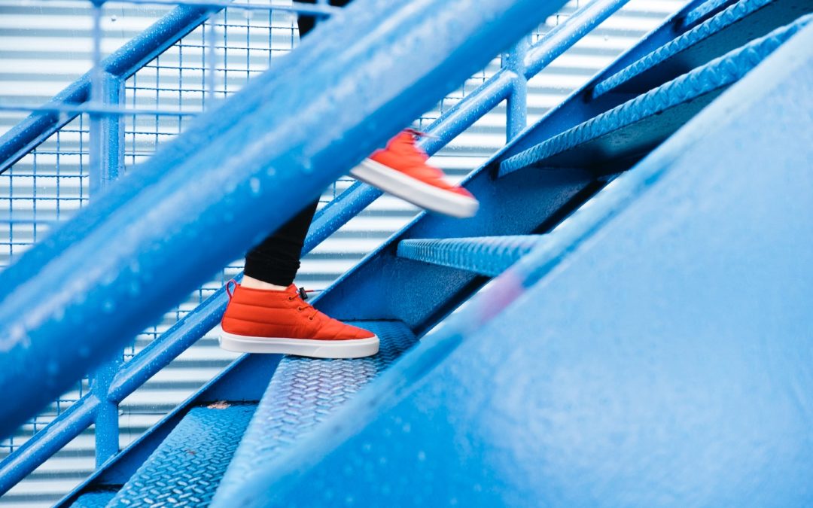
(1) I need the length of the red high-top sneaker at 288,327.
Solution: 0.27 metres.
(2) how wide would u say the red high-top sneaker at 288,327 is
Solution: I'd estimate 0.12 metres.
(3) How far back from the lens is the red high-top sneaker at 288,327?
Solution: I'd say 1.37 metres.
